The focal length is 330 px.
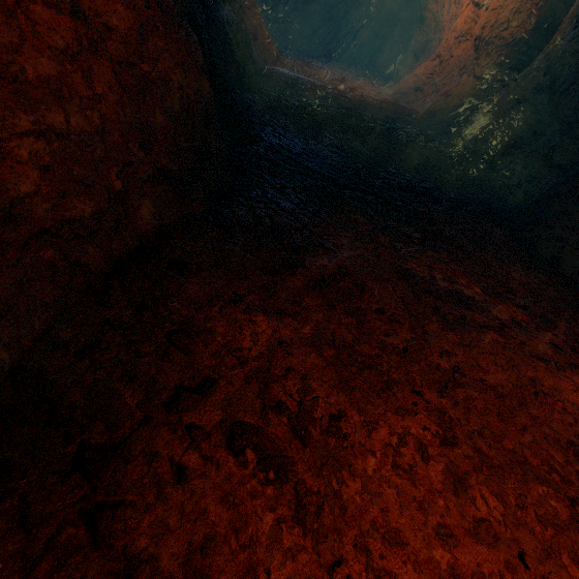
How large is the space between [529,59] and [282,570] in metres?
8.30

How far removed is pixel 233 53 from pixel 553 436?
215 inches

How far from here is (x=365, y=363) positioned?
5.81 feet

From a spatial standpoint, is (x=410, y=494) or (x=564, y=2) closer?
(x=410, y=494)

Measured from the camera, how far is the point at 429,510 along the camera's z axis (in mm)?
1307

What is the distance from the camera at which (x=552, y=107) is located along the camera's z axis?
4.86 metres

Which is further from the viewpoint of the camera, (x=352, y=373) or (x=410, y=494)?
(x=352, y=373)

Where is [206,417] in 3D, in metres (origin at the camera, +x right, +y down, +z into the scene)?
(-0.32, 0.50, 1.33)

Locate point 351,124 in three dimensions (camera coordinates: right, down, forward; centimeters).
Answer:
(99, -265, 518)

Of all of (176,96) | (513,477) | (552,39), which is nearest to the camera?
(513,477)

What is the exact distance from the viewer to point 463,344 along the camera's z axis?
1.97 meters

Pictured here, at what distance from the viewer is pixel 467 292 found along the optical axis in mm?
2455

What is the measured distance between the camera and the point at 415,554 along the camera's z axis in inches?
46.3

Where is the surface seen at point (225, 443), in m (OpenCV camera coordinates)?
(-0.24, 0.58, 1.28)

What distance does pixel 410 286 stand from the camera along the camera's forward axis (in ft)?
7.71

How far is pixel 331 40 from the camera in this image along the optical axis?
12595mm

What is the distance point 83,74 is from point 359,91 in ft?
29.3

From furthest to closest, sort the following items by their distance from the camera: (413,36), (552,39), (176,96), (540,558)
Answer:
(413,36), (552,39), (176,96), (540,558)

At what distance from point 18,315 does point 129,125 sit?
1.04 m

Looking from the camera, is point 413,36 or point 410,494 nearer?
point 410,494

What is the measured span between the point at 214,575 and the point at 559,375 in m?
2.14

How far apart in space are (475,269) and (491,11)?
23.2 feet

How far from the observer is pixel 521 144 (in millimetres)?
5093
